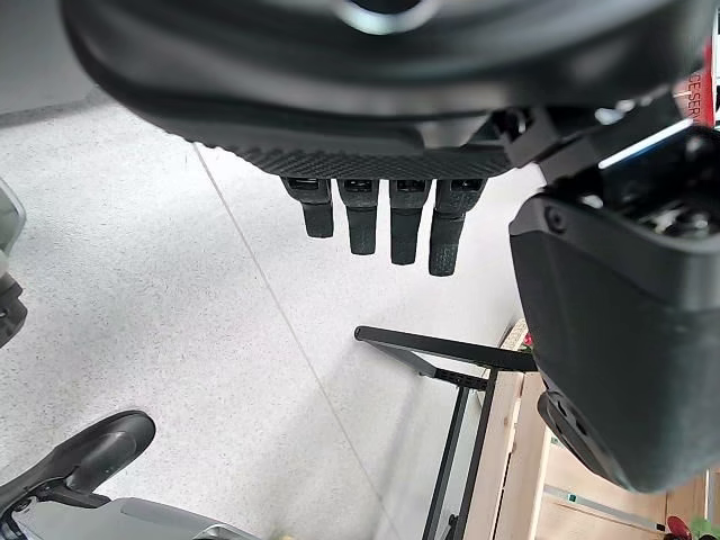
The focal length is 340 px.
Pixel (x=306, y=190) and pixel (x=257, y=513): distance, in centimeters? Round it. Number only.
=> 62
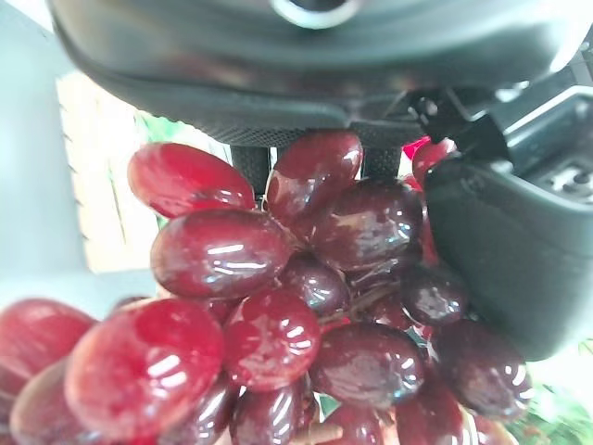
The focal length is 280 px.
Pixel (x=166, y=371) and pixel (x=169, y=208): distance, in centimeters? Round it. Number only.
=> 3
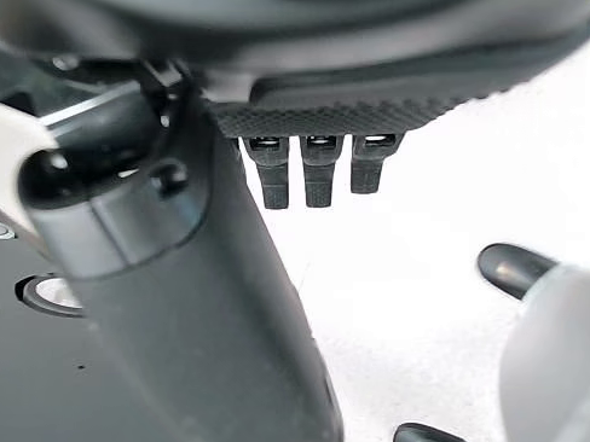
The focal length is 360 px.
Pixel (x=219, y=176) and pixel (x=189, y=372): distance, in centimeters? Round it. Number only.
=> 3
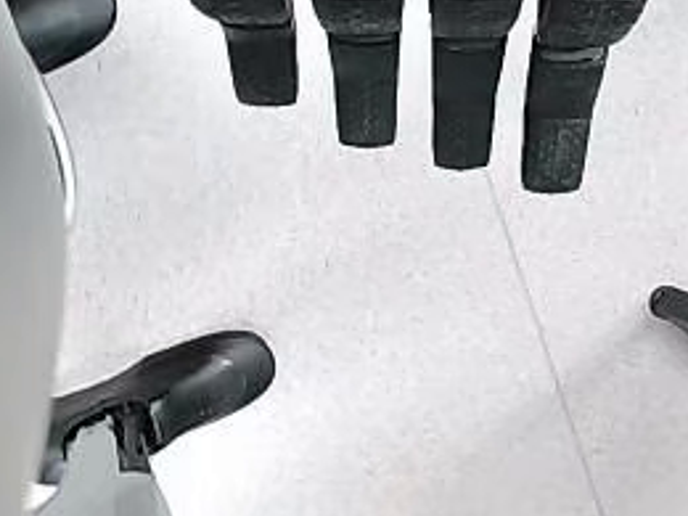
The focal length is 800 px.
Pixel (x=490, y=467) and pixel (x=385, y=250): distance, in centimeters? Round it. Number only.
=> 22
